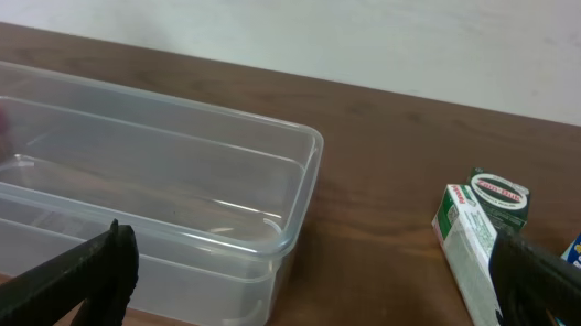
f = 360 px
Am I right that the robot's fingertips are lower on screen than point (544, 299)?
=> No.
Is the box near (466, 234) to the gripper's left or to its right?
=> Looks like right.
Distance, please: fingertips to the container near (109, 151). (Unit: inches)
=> 12.1 in, roughly.
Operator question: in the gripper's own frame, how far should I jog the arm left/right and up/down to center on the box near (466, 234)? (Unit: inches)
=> Go 4.8 in to the right and 4.9 in down.
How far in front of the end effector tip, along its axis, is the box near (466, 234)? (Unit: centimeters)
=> Roughly 15.1 cm.
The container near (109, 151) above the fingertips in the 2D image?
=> Yes.
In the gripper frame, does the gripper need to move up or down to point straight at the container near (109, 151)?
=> It's down in the gripper's frame.
